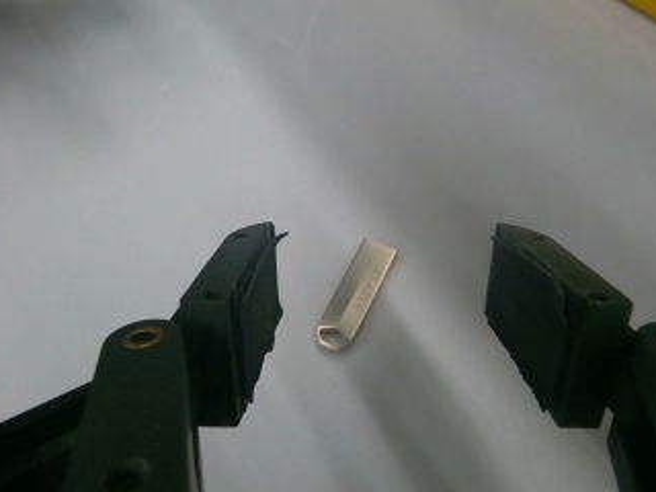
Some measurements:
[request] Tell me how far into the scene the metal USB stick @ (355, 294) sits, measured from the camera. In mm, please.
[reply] Approximately 146 mm
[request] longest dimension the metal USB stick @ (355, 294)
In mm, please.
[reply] Approximately 39 mm
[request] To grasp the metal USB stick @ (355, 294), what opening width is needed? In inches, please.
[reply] Approximately 0.5 in
